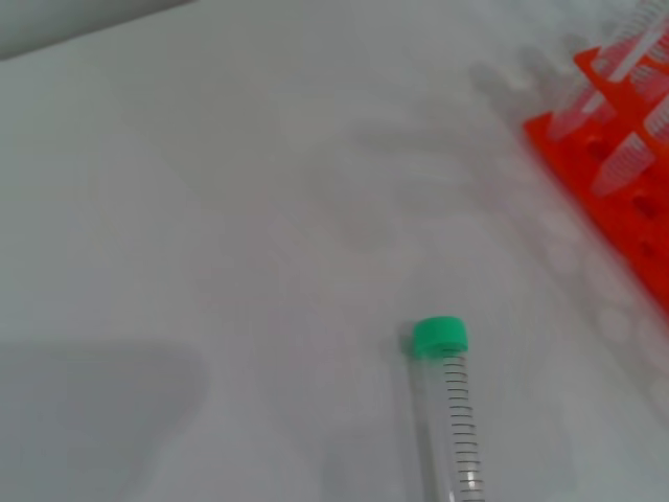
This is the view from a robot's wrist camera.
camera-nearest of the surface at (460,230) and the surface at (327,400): surface at (327,400)
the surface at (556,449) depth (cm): 25
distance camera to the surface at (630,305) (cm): 30
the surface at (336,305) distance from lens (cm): 26
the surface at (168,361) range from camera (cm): 23
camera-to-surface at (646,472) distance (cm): 26
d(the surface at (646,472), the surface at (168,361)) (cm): 19
